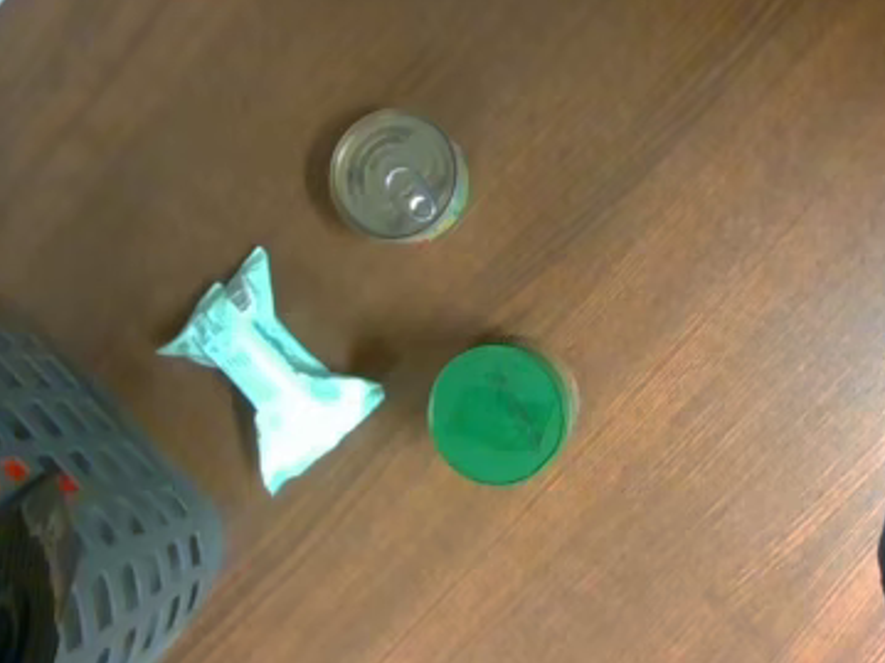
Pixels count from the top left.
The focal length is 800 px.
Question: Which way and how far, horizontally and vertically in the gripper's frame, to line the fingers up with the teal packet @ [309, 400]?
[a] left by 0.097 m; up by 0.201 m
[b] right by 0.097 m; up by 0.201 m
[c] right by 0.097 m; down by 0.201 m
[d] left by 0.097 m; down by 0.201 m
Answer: d

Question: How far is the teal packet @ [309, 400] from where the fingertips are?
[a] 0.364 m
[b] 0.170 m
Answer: a

